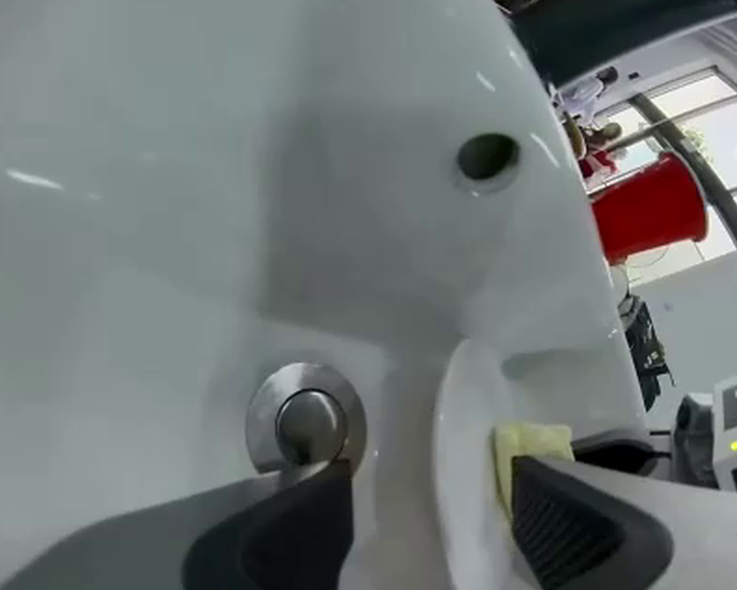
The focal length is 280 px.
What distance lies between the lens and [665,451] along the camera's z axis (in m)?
0.096

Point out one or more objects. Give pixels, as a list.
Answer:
- round metal drain (302, 421)

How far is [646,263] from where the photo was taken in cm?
250.0

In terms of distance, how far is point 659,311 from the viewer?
207.8 centimetres

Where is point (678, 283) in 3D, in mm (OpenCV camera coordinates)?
(3392, -233, 1974)

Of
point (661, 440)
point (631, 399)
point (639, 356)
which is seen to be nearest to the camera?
point (661, 440)

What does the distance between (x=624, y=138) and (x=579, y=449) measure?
5.353 meters

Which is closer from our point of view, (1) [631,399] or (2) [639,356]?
(1) [631,399]

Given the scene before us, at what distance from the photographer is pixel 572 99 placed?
7.584 feet

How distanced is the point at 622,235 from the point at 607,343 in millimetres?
109

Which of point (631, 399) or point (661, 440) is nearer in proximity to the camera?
point (661, 440)

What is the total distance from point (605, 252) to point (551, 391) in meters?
0.127

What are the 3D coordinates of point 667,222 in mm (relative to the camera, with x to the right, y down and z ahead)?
(189, -55, 118)

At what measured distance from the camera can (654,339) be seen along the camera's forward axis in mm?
1661

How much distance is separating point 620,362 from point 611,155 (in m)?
4.752

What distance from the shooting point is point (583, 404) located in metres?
0.186

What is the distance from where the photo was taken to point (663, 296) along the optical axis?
208.2 cm

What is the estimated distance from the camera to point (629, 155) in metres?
2.943
